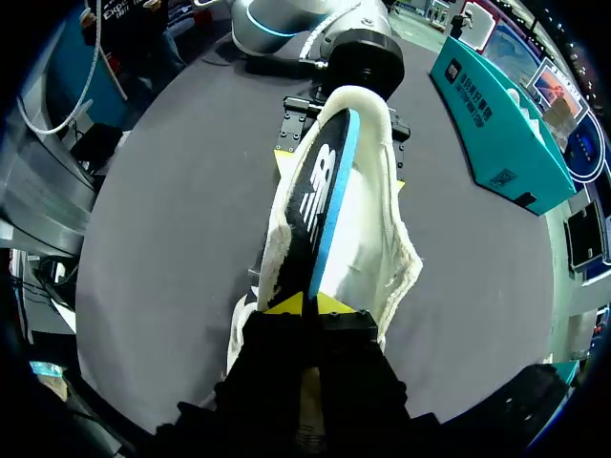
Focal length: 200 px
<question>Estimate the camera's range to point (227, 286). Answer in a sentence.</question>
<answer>It's roughly 0.172 m from the lens.</answer>
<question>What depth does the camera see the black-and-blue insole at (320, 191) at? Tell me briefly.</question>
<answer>Estimated at 0.106 m.</answer>
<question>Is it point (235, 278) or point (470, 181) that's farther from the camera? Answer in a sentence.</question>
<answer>It would be point (470, 181).</answer>
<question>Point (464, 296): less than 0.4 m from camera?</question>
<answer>Yes.</answer>
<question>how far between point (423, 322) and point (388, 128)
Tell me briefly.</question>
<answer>0.190 m</answer>
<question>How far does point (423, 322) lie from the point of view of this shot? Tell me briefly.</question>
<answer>About 0.170 m from the camera.</answer>
